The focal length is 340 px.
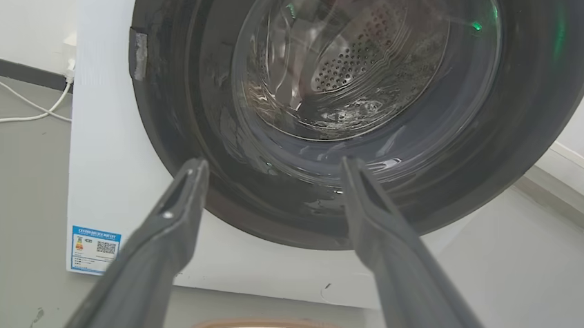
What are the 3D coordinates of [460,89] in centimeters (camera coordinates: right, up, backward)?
(21.3, 9.5, -42.4)

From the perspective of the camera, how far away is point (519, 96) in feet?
1.286

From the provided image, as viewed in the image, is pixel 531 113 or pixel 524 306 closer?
pixel 531 113

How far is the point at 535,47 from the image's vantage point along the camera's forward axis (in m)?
0.356

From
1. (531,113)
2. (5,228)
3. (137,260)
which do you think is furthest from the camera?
(5,228)

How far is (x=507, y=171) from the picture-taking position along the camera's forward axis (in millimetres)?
442

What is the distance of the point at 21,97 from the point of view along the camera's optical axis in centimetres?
87.5

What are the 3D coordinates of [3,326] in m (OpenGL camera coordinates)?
(-0.431, -0.245, -0.482)

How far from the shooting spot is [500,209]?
4.448 feet

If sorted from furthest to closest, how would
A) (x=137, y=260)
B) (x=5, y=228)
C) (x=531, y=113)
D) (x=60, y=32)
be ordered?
(x=60, y=32), (x=5, y=228), (x=531, y=113), (x=137, y=260)

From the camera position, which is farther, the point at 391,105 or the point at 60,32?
the point at 60,32

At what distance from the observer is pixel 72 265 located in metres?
0.544

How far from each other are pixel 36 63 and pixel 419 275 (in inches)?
46.62

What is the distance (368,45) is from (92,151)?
37.4 centimetres

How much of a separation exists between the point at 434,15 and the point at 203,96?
0.283 metres

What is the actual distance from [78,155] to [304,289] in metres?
0.455

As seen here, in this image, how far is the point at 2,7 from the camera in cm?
81.1

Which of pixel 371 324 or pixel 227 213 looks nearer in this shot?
pixel 227 213

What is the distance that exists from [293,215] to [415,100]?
23.2 centimetres

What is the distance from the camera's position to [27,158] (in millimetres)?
737

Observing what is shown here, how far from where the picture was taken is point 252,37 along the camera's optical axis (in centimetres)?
37.2

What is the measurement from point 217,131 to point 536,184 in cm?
177.7

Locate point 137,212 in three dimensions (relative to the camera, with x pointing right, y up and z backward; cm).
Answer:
(-22.3, -7.0, -48.2)
